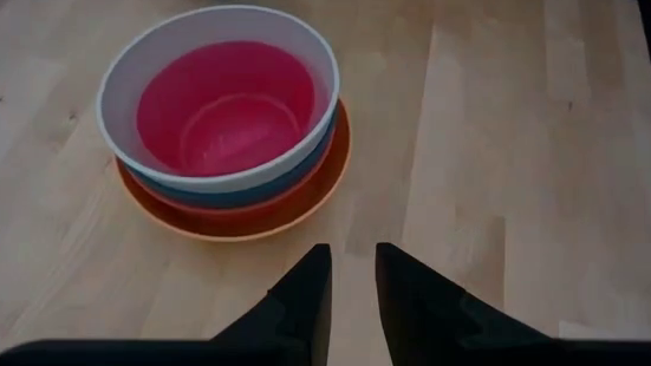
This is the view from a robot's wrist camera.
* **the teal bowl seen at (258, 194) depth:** 221mm
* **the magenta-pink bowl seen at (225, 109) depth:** 306mm
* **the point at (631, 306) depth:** 309mm
